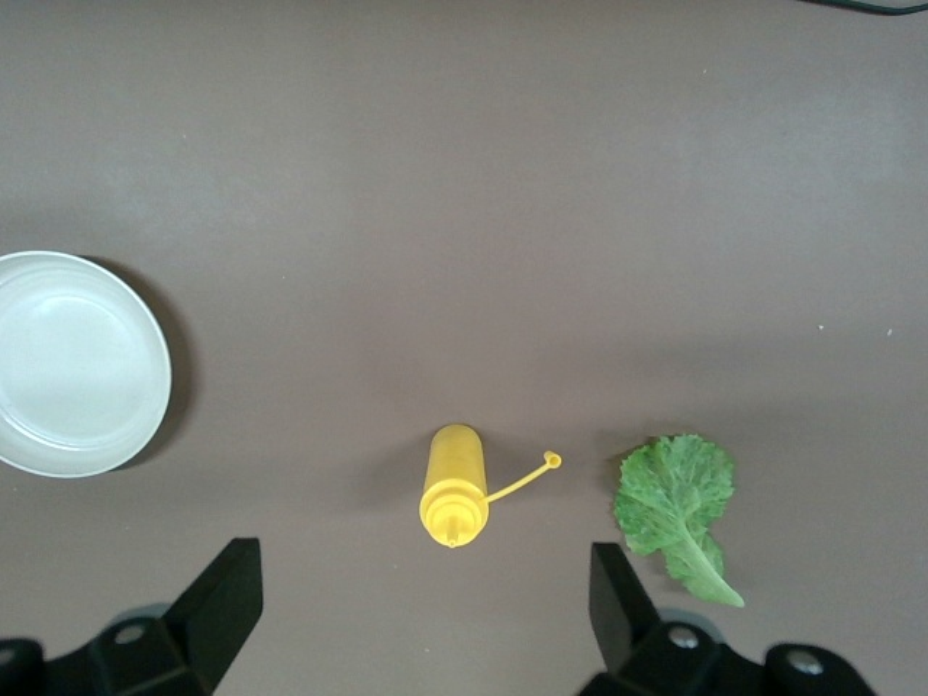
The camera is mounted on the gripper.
how far is the hand from the green lettuce leaf at (674, 489) at the finger tips
40.8 cm
What distance along the pointing axis separates the jaws from the yellow squeeze bottle at (456, 500)?
20.5 cm
The yellow squeeze bottle at (456, 500), left or right of the fingertips, and how much?
Right: 0.5 cm
